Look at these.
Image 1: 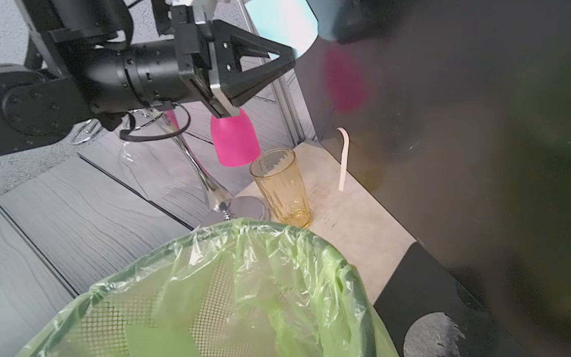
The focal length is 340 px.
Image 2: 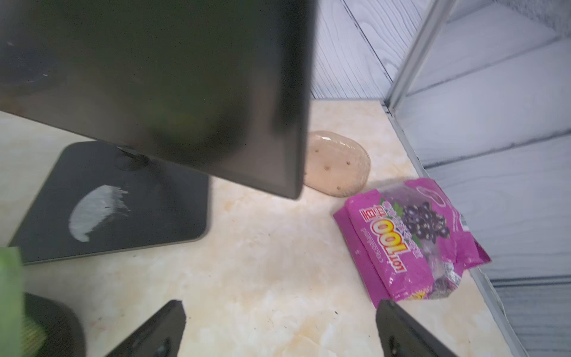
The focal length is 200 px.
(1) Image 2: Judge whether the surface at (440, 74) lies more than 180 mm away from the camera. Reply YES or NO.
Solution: YES
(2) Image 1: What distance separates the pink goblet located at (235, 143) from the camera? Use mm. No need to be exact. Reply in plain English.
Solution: Its depth is about 638 mm.
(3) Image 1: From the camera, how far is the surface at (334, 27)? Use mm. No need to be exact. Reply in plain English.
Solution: It's 285 mm away.
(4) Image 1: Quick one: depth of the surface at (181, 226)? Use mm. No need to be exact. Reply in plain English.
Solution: The surface at (181, 226) sits about 817 mm away.
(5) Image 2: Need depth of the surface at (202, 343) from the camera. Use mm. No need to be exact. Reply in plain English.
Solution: I'd estimate 223 mm.
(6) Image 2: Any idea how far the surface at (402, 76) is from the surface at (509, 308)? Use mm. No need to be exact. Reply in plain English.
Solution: 423 mm
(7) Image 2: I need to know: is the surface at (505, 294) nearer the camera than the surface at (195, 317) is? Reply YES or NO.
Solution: NO
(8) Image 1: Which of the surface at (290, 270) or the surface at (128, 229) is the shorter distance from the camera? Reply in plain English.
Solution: It's the surface at (290, 270).
